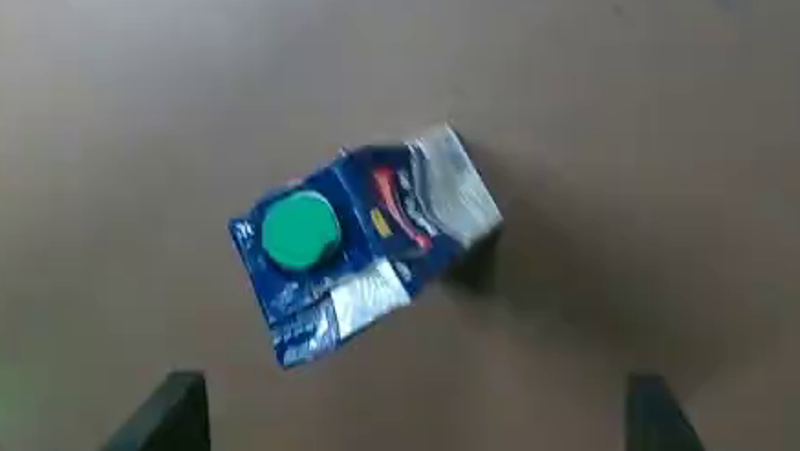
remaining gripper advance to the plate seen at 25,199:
not in this picture
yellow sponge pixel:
not in this picture
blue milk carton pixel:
359,241
